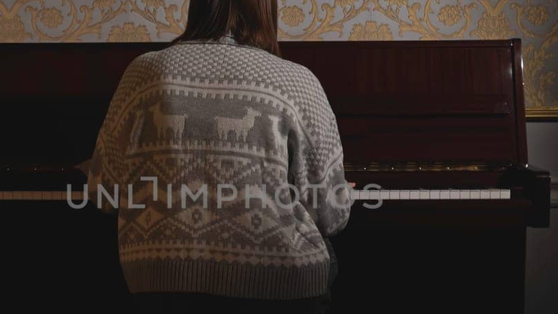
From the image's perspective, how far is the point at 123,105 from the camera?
1.40 m

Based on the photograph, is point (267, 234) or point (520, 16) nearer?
point (267, 234)

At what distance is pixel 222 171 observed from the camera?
4.37ft

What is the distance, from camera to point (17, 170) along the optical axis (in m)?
1.90

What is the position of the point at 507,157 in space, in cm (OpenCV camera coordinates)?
(58, 0, 210)

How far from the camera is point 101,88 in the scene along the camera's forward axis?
6.84 feet

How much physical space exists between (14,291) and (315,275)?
38.4 inches

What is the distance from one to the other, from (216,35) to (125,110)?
8.2 inches

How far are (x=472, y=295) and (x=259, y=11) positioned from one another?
1062mm

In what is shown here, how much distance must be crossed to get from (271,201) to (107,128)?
34 cm

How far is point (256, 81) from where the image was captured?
1.34 metres

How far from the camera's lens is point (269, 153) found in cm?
135

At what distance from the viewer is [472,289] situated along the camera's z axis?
6.95 feet

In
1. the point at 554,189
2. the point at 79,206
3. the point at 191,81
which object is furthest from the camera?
the point at 554,189

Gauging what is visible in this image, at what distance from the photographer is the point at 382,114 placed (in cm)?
210

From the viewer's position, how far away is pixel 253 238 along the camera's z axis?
1347mm

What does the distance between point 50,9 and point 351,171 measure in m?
1.08

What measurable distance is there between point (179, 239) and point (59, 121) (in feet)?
2.74

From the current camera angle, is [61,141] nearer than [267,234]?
No

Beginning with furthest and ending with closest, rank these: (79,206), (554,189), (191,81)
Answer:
(554,189), (79,206), (191,81)

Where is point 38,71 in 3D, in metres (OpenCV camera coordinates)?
(-0.64, -0.23, 2.10)

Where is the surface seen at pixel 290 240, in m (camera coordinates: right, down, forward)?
(0.02, 0.14, 1.36)
